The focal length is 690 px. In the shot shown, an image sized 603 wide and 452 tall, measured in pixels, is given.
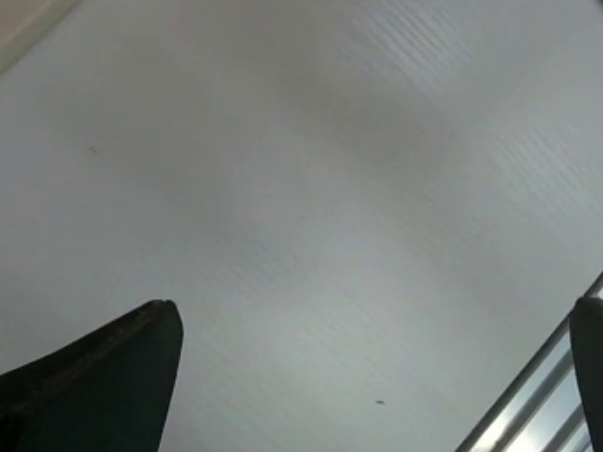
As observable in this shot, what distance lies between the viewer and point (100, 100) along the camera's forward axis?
37.6cm

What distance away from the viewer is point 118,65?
1.235 ft

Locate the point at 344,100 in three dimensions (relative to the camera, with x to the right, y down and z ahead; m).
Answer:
(0.025, -0.072, 0.392)

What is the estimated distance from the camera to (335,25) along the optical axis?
39.0cm

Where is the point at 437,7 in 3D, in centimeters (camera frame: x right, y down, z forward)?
(8.0, -12.8, 39.6)

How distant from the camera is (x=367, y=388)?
1.318 ft

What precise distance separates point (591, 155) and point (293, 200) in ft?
0.62

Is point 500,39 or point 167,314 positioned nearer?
point 167,314

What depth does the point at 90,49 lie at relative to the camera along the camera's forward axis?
1.227ft

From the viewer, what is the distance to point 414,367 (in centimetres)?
40.5

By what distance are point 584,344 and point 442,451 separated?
0.30 m

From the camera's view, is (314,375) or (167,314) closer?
(167,314)

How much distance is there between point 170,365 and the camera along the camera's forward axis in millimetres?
148

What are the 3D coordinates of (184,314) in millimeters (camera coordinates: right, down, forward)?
(-64, 49, 386)

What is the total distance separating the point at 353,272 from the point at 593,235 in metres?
0.16

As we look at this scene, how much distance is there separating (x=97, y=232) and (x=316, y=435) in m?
0.17

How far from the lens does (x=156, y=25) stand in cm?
37.7

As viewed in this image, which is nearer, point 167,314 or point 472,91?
point 167,314

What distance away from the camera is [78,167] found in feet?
1.23

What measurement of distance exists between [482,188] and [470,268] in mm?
49

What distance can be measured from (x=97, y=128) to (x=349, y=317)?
174 mm
